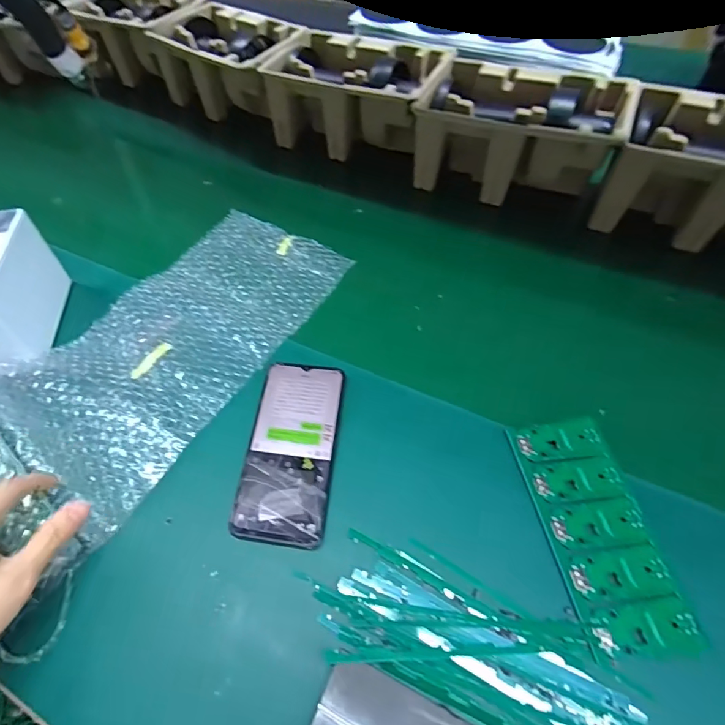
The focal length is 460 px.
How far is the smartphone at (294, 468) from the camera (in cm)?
39.3
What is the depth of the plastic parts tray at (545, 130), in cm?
56.5
